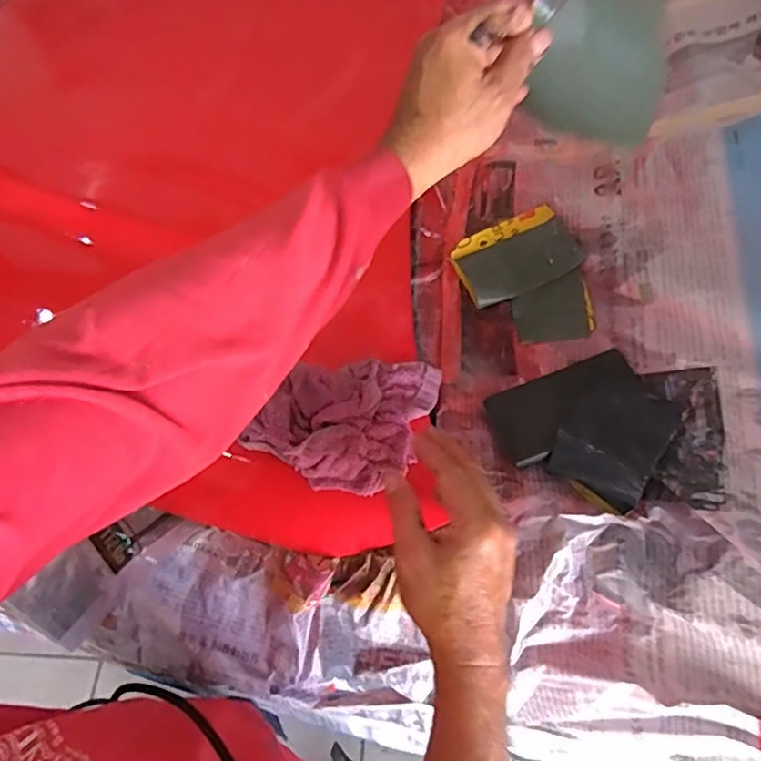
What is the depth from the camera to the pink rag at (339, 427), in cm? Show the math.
Edges: (237, 441), (411, 440)
True size across the view ≈ 14.9 cm
Size in pixels = sqrt((411 - 237)^2 + (441 - 440)^2) = 174 px
Focal length ≈ 600 px
Depth = focal length * true size / size in pixels = 600 * 14.9 / 174 = 51.4 cm
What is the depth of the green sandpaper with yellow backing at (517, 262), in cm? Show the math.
Edges: (463, 285), (576, 235)
True size across the view ≈ 12.0 cm
Size in pixels = sqrt((576 - 463)^2 + (285 - 235)^2) = 124 px
Depth = focal length * true size / size in pixels = 600 * 12.0 / 124 = 58.1 cm
